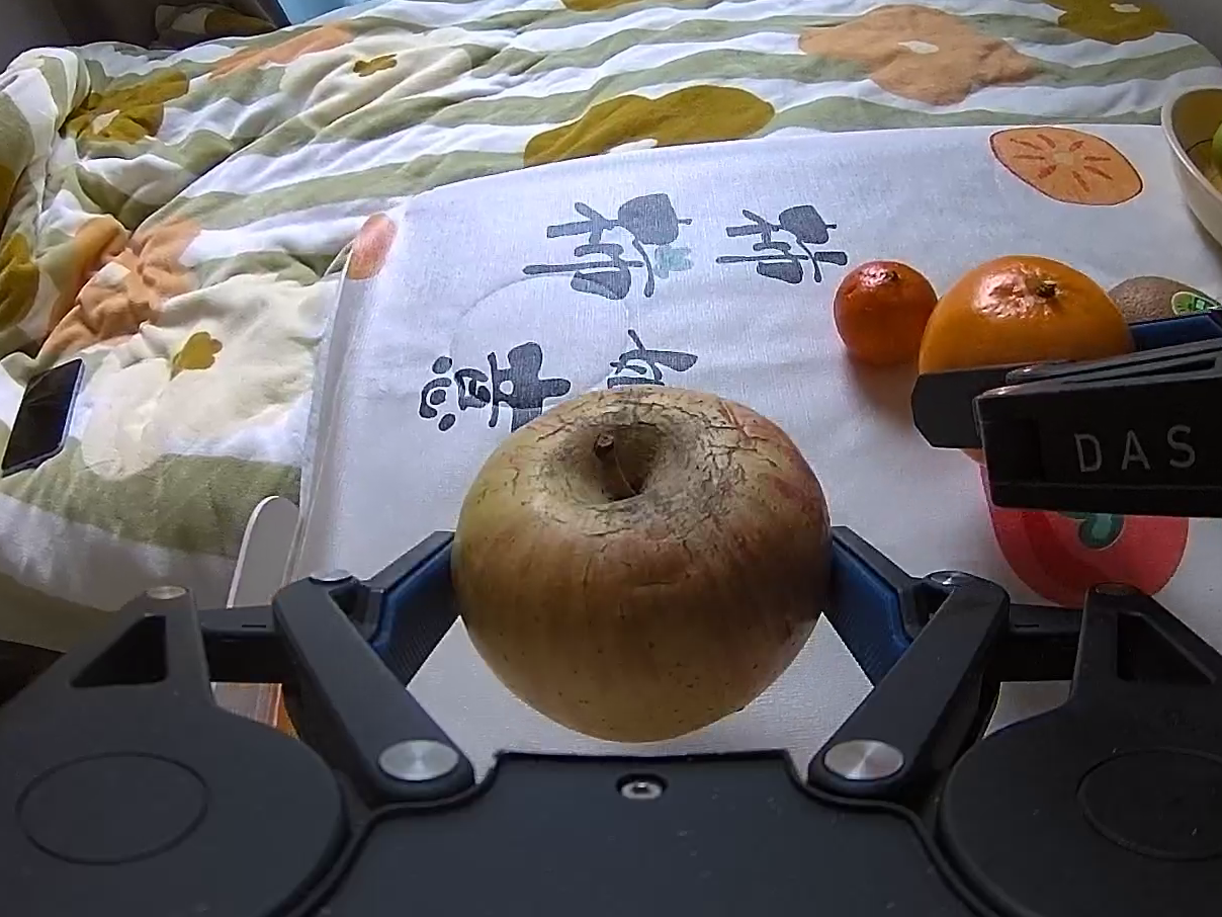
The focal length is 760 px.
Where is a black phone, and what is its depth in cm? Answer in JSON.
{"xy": [44, 415], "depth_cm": 55.8}
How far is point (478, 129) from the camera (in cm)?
81.0
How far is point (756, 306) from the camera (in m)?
0.28
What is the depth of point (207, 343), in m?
0.61
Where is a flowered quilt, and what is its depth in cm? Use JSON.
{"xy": [453, 76], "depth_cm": 91.5}
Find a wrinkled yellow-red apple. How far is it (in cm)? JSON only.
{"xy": [642, 562], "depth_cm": 11.2}
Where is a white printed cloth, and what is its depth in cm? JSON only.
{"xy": [757, 238], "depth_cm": 31.3}
